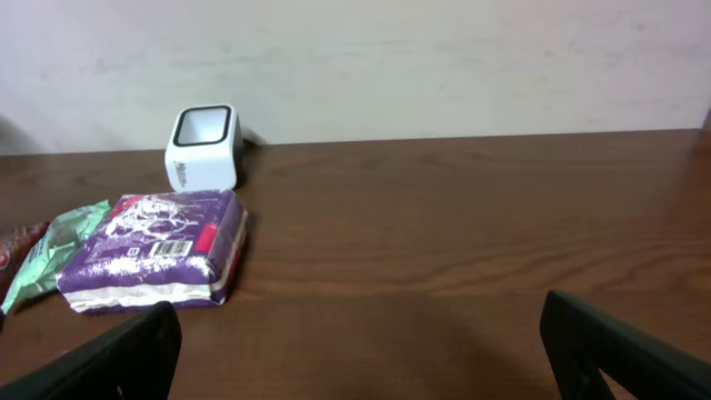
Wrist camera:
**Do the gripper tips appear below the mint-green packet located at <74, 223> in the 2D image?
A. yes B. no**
A

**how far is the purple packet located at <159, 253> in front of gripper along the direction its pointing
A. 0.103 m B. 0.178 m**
B

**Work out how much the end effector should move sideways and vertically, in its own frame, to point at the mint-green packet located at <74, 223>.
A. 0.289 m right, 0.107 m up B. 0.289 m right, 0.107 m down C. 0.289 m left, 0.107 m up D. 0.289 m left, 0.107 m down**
D

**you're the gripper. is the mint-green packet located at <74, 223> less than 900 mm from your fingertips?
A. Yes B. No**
A

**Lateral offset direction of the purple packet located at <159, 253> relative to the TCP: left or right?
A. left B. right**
A

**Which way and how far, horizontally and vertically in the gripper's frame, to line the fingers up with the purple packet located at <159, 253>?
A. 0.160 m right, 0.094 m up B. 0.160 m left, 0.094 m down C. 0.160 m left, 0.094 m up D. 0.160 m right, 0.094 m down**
B

